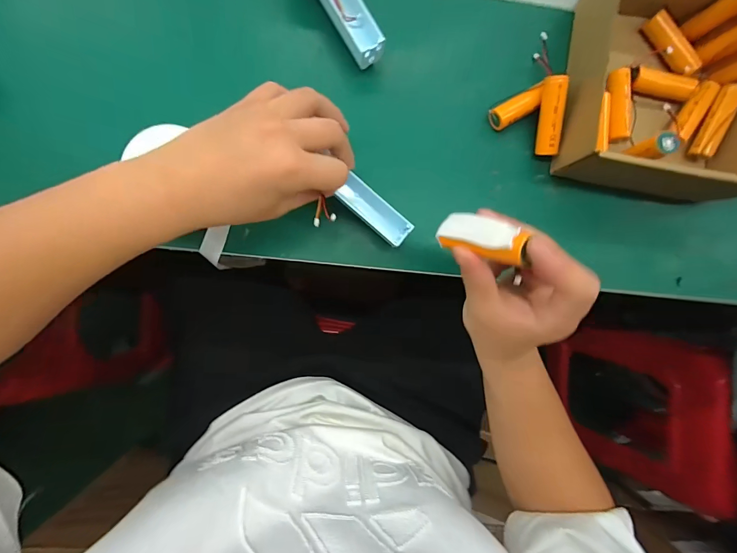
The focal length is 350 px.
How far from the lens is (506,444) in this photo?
36.5cm

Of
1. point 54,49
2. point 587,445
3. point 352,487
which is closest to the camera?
point 352,487

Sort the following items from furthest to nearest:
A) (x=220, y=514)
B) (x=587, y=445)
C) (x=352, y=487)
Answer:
(x=587, y=445), (x=352, y=487), (x=220, y=514)

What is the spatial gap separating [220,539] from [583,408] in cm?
145.2

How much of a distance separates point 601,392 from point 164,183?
1.445 m

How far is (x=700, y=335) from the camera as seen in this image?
0.657 m

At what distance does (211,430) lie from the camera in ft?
1.415

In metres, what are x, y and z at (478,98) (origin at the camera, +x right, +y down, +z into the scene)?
(0.115, -0.186, 0.365)

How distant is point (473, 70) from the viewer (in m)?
0.365

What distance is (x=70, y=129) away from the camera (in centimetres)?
46.6

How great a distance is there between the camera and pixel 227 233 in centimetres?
35.0

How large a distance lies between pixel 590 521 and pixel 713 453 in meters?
0.553

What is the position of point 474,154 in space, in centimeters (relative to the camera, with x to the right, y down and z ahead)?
(11.2, -12.9, 37.1)

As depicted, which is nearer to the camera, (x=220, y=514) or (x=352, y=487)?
(x=220, y=514)

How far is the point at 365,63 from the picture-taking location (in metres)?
0.348

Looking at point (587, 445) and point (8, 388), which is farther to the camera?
point (587, 445)

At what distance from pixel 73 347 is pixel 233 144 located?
0.734 metres

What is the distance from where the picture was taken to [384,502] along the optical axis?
1.053 feet

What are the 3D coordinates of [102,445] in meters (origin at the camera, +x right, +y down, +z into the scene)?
(-0.619, 0.392, 0.816)

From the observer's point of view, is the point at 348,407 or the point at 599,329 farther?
the point at 599,329

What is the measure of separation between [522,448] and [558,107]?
1.102ft

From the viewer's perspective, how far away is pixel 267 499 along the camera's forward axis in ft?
0.951

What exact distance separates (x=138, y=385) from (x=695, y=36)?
45.82 inches
